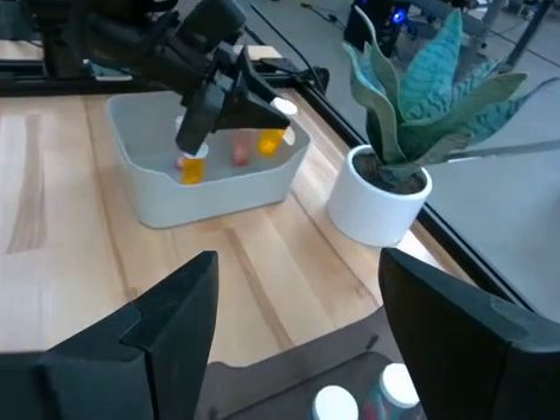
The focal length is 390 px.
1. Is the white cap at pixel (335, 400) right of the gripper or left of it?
right
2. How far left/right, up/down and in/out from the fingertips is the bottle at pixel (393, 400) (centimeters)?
6.6 cm to the right, 14.2 cm down and 8.5 cm forward
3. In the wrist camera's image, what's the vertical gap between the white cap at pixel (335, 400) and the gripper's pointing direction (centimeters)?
13.3 cm down
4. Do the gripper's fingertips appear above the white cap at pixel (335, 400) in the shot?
yes
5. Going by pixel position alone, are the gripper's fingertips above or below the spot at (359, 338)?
above
